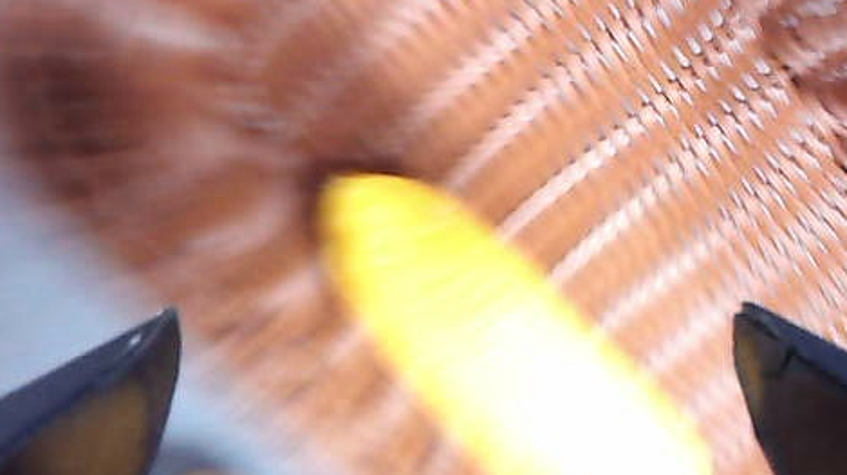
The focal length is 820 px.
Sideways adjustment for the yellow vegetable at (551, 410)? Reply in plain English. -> Maybe 27mm right.
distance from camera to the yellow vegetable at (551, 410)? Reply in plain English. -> It's 241mm away.
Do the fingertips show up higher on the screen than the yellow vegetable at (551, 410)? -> Yes.
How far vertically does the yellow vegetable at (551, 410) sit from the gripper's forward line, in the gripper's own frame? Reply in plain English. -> Just 79mm down.
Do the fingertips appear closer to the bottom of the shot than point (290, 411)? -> No.
